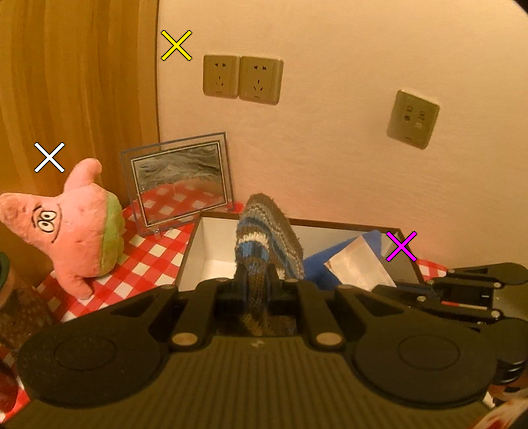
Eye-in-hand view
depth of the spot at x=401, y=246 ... 0.357 metres.
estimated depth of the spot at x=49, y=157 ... 0.304 metres.
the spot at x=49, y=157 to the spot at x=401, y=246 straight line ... 0.622 metres.
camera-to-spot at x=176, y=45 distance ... 0.432 metres.
